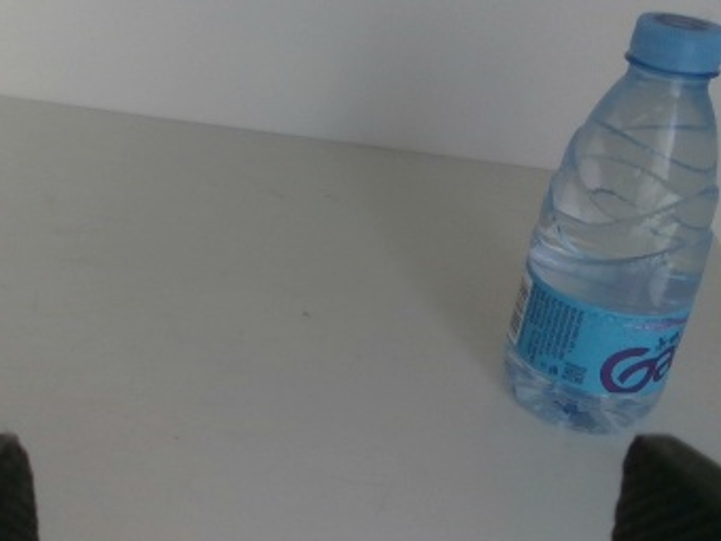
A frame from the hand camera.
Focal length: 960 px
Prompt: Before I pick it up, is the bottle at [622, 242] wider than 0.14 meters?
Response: No

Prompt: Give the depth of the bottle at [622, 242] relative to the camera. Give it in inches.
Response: Approximately 13.7 inches

